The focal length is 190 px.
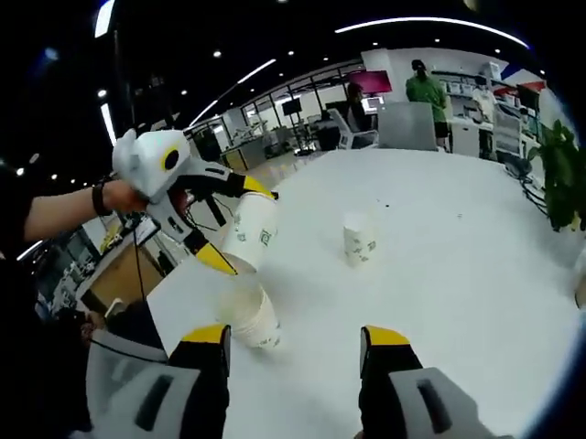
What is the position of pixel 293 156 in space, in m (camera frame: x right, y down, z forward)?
(-0.033, -1.881, 4.462)

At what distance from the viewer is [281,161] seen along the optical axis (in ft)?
14.407

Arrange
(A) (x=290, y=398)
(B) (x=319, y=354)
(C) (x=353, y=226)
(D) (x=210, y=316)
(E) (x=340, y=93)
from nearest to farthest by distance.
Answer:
1. (A) (x=290, y=398)
2. (B) (x=319, y=354)
3. (C) (x=353, y=226)
4. (D) (x=210, y=316)
5. (E) (x=340, y=93)

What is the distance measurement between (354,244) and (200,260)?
0.237 metres

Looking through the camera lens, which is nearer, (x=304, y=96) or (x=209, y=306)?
(x=209, y=306)

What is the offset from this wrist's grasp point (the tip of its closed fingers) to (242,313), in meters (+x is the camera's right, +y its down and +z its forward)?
(-0.069, 0.032, 0.065)

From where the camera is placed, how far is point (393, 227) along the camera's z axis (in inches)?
15.54

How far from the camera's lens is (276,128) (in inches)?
195.02

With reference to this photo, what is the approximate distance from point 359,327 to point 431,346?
0.375ft

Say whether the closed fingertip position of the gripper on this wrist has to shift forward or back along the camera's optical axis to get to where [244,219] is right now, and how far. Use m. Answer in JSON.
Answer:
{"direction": "forward", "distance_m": 0.095}

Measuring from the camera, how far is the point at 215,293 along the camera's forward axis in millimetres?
395

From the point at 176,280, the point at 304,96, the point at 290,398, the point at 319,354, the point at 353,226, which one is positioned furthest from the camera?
the point at 304,96

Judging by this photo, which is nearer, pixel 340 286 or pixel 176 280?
pixel 340 286

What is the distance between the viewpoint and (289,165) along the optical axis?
386.5cm

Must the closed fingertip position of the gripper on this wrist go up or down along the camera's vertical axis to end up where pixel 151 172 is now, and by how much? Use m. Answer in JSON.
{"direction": "up", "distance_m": 0.118}

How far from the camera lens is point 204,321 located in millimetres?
333

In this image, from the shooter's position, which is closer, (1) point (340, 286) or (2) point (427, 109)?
(1) point (340, 286)

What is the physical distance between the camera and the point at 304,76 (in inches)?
155.10

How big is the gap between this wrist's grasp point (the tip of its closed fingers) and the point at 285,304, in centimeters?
20.9

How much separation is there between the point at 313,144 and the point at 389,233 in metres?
4.638

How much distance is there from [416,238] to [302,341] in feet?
0.977

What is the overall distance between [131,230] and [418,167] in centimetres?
232.7

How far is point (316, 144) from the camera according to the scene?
4.277m

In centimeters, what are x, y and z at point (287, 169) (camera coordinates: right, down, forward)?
(-13.2, -123.0, 356.8)

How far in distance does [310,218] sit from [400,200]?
0.259 metres

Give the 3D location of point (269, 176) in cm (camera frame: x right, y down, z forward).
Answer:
(-48.1, -107.9, 354.9)

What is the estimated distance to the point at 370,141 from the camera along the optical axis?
5.957 ft
